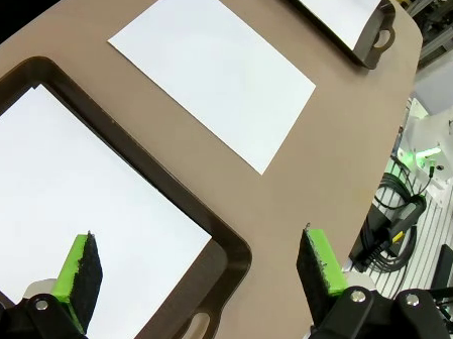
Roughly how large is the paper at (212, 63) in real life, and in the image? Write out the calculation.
Actual span ≈ 29.4 cm
Opposite edges: (148, 8), (289, 130)
Apparent span = sqrt((289 - 148)^2 + (130 - 8)^2) = 186 px
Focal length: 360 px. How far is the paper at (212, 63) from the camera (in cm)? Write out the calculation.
Depth = focal length * actual span / apparent span = 360 * 29.4 / 186 = 56.9 cm
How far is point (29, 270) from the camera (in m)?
0.36
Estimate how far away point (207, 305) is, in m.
0.41
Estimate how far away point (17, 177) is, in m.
0.40
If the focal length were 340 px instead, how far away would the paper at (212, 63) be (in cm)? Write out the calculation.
Depth = focal length * actual span / apparent span = 340 * 29.4 / 186 = 53.7 cm
